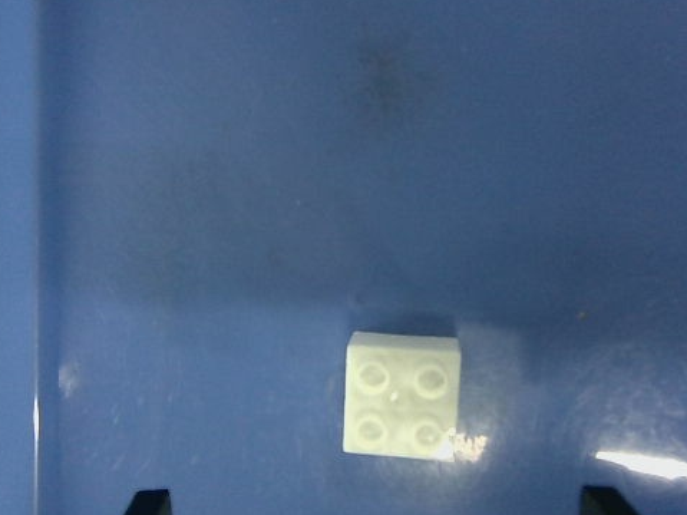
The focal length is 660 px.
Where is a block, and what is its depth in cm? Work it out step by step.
Position in the image: (400, 378)
Edge pixels: (396, 455), (405, 335)
Size in the image = √((405 - 396)² + (455 - 335)²) = 120 px
True size ≈ 3.5 cm
Depth = focal length × true size / size in the image = 660 × 3.5 / 120 = 19.2 cm
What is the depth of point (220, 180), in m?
0.214
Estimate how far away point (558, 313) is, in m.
0.203
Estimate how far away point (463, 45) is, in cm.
19.8
